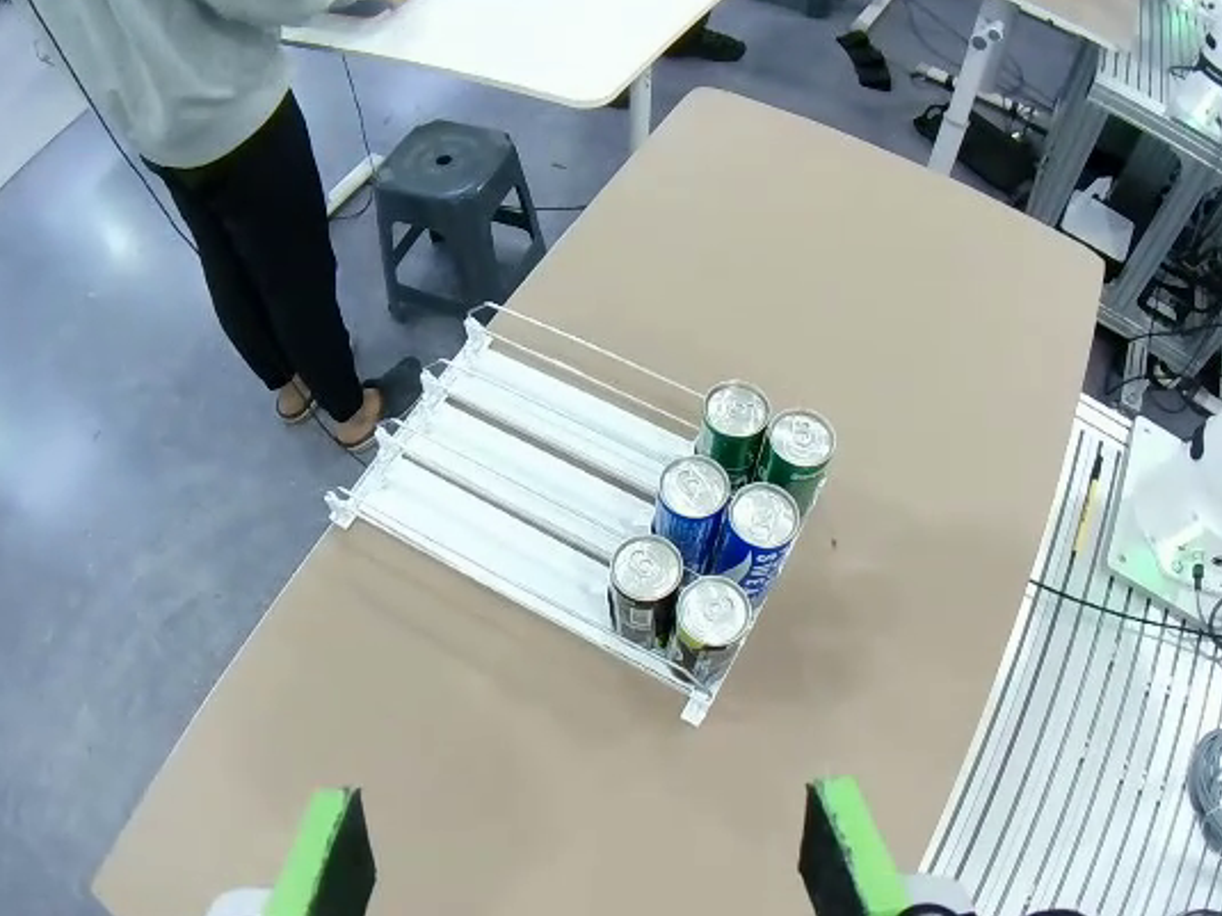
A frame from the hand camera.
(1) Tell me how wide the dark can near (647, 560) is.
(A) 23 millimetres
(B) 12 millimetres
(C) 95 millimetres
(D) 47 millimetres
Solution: D
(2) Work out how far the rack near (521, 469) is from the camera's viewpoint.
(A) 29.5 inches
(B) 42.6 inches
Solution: A
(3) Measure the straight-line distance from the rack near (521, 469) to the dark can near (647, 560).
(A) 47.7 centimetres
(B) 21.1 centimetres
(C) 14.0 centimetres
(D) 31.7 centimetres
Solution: B
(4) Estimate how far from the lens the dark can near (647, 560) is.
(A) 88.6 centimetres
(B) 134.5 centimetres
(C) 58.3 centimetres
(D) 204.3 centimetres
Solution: C
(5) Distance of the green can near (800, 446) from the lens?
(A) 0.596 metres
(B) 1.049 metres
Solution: A
